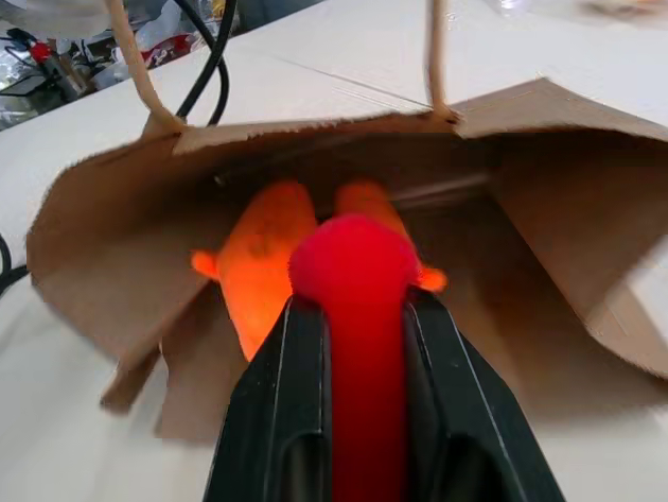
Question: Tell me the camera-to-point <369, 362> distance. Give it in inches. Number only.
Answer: 2.9

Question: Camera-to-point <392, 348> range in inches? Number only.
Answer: 3.0

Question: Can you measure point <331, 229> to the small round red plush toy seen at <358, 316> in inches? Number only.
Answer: 0.9

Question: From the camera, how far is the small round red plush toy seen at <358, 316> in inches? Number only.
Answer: 3.1

